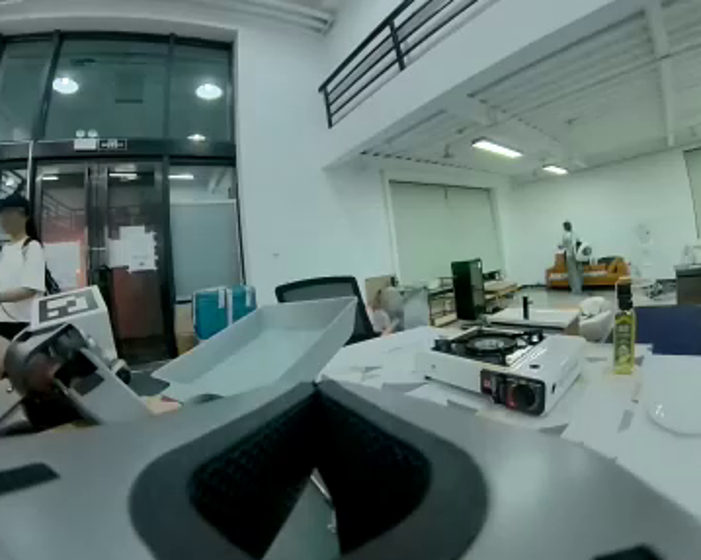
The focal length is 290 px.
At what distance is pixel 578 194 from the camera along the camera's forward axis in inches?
198.82

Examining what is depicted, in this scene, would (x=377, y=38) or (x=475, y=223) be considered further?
(x=475, y=223)

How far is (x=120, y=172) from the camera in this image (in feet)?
9.158

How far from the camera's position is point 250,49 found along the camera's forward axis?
330.8 centimetres

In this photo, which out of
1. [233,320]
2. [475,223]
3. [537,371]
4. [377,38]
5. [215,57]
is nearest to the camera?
[537,371]

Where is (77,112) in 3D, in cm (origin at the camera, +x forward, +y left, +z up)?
(238.4, 337.0, 200.1)

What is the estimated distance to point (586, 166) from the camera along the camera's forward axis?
481.0 cm

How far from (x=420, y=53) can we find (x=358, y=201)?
2.281 metres

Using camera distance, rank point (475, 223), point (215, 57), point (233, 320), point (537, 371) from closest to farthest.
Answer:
point (537, 371)
point (233, 320)
point (215, 57)
point (475, 223)

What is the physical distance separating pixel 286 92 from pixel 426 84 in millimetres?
2310

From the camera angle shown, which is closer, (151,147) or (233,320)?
(233,320)

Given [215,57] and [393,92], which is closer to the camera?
[393,92]

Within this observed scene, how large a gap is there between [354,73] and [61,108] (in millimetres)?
3848

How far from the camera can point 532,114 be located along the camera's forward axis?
3.117 meters

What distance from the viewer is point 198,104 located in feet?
10.594

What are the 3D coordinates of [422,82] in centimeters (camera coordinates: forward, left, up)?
(228.0, -68.8, 174.2)

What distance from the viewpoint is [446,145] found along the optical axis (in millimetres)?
4043

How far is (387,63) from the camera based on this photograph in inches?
109.51

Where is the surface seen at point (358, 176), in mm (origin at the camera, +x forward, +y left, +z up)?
(4316, -137, 1571)

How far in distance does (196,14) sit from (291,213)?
3.272m

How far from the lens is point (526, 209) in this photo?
598.5 centimetres

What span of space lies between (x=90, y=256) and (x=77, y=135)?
1.528 m

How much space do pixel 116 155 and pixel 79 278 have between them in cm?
154.9
